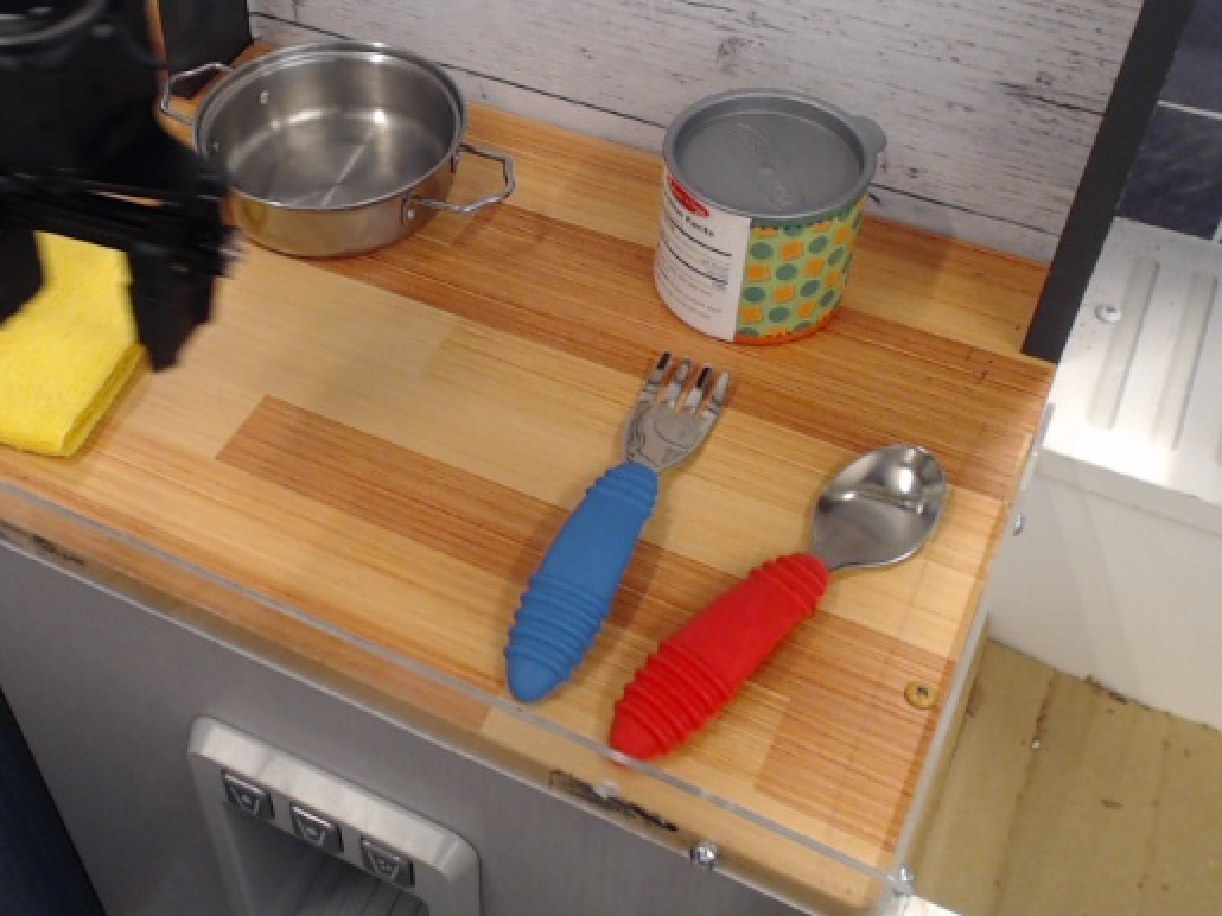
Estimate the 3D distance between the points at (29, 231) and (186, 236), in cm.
7.3
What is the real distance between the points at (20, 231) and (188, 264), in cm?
6.8
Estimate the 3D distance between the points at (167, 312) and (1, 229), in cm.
6.5
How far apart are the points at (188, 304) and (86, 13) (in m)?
0.099
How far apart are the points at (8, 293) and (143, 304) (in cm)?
6.0
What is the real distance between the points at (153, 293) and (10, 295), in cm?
6.6
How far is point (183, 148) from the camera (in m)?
0.385
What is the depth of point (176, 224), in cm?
38.2
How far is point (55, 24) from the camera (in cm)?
34.5
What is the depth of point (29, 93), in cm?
36.0
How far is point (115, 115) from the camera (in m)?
0.385
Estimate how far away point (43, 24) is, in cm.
34.4
